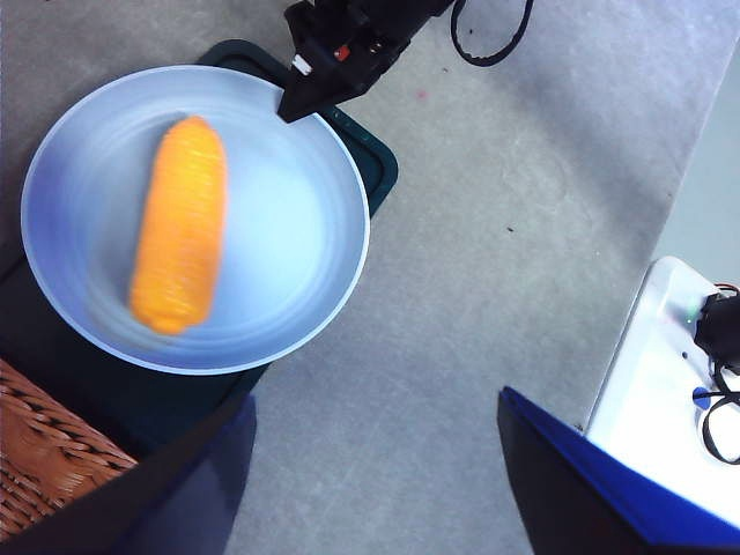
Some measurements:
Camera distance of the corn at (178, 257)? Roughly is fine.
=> It's 30 cm away.
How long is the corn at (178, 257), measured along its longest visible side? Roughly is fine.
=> Roughly 14 cm at its longest.
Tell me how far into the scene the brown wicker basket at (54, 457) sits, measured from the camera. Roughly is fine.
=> The camera is 26 cm from the brown wicker basket at (54, 457).
